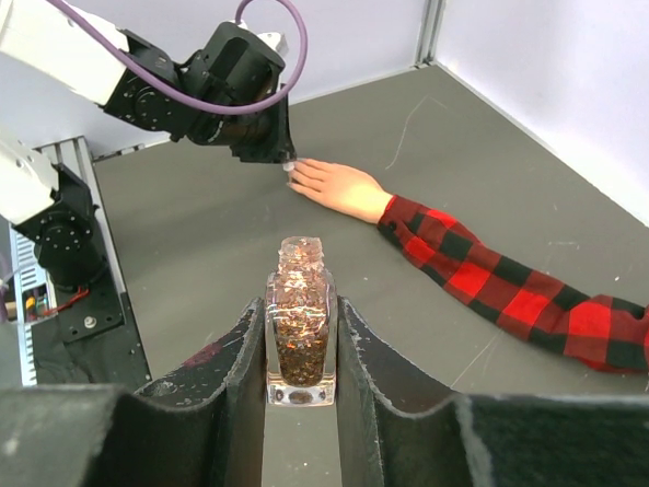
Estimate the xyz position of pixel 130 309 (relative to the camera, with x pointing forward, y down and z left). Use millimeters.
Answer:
(531, 83, 244)

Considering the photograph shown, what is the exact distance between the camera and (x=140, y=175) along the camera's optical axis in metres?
0.687

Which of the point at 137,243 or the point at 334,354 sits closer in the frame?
the point at 334,354

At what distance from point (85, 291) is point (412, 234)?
421 millimetres

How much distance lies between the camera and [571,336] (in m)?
0.471

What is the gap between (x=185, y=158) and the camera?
713mm

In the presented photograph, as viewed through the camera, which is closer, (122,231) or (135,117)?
(135,117)

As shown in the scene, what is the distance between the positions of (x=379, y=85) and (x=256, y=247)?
465mm

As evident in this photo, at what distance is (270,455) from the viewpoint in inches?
16.79

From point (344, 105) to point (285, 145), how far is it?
1.030 feet

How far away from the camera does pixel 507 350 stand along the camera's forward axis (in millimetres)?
504

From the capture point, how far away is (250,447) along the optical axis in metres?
0.083

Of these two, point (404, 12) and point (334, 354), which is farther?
point (404, 12)

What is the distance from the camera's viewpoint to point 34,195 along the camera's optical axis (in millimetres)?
421

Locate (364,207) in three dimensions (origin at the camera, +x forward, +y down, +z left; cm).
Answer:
(60.4, -5.1, -5.6)

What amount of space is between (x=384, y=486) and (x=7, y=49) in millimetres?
410

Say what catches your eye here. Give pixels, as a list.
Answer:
- clear polish bottle [299, 332]

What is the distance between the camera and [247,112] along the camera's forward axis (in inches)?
16.68
